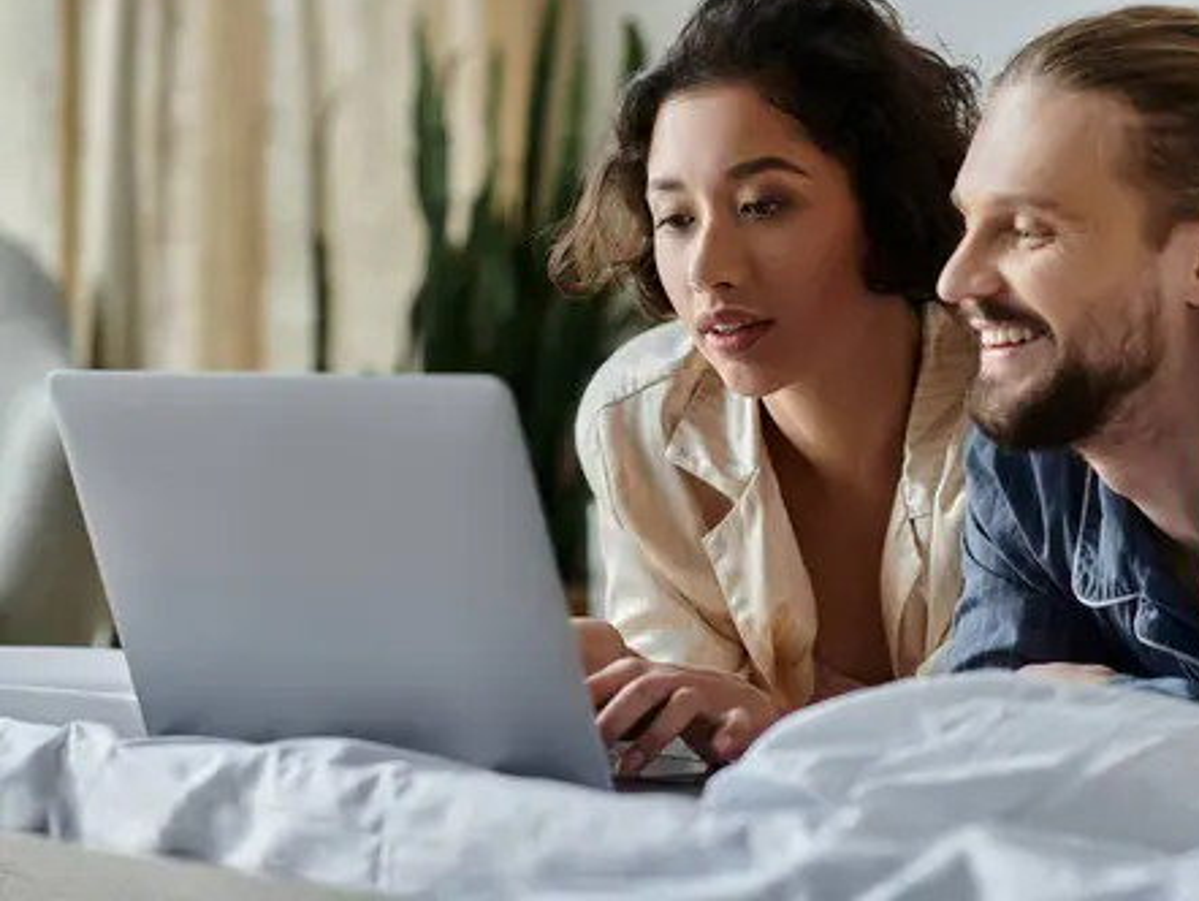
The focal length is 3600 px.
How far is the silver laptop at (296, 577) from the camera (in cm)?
155.4
